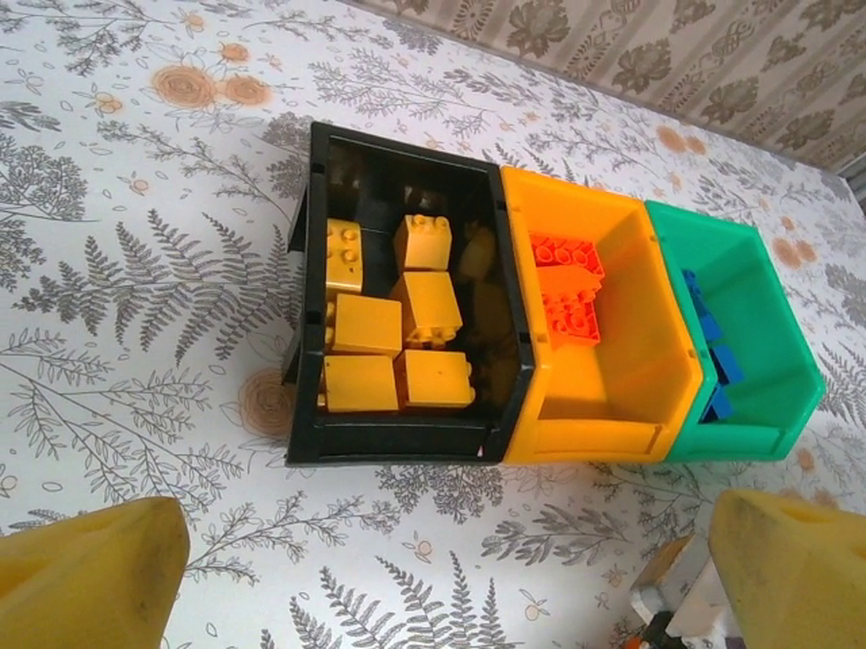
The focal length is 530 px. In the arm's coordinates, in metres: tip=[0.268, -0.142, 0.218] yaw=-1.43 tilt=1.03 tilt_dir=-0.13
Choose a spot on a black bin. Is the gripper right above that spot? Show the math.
Black bin: at (391, 440)
Where the gripper would land: (278, 587)
Error right in the image: about 0.042 m
Error up in the image: about 0.068 m
Image right, in the arm's axes = (cos(yaw), sin(yaw)) = (cos(-1.43), sin(-1.43)) = (0.140, -0.990)
Image up, in the arm's axes = (-sin(yaw), cos(yaw)) = (0.990, 0.140)
Move = error right * image right + error up * image up = 0.042 * (0.140, -0.990) + 0.068 * (0.990, 0.140) = (0.073, -0.032) m
Goal = tip + move = (0.268, -0.142) + (0.073, -0.032) = (0.341, -0.174) m
Length of the move = sqrt(0.073^2 + (-0.032)^2) = 0.080 m
Lined up (within 0.02 m)? 0.080 >= 0.02, so no
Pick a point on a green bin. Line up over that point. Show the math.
Green bin: at (738, 440)
Where the gripper would land: (278, 587)
Error right in the image: about 0.293 m
Error up in the image: about 0.095 m
Image right, in the arm's axes = (cos(yaw), sin(yaw)) = (cos(-1.43), sin(-1.43)) = (0.140, -0.990)
Image up, in the arm's axes = (-sin(yaw), cos(yaw)) = (0.990, 0.140)
Move = error right * image right + error up * image up = 0.293 * (0.140, -0.990) + 0.095 * (0.990, 0.140) = (0.135, -0.277) m
Goal = tip + move = (0.268, -0.142) + (0.135, -0.277) = (0.403, -0.419) m
Length of the move = sqrt(0.135^2 + (-0.277)^2) = 0.308 m
Lined up before the move (within 0.02 m)? 0.308 >= 0.02, so no
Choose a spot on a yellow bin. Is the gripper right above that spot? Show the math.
Yellow bin: at (601, 406)
Where the gripper would land: (278, 587)
Error right in the image: about 0.209 m
Error up in the image: about 0.121 m
Image right, in the arm's axes = (cos(yaw), sin(yaw)) = (cos(-1.43), sin(-1.43)) = (0.140, -0.990)
Image up, in the arm's axes = (-sin(yaw), cos(yaw)) = (0.990, 0.140)
Move = error right * image right + error up * image up = 0.209 * (0.140, -0.990) + 0.121 * (0.990, 0.140) = (0.149, -0.190) m
Goal = tip + move = (0.268, -0.142) + (0.149, -0.190) = (0.417, -0.332) m
Length of the move = sqrt(0.149^2 + (-0.190)^2) = 0.241 m
Lined up (within 0.02 m)? 0.241 >= 0.02, so no
